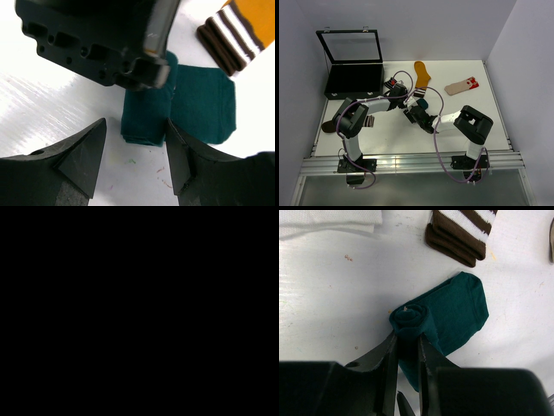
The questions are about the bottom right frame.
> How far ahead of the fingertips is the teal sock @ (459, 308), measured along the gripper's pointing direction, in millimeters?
45 millimeters
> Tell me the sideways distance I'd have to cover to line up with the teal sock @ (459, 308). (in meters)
0.055 meters to the right
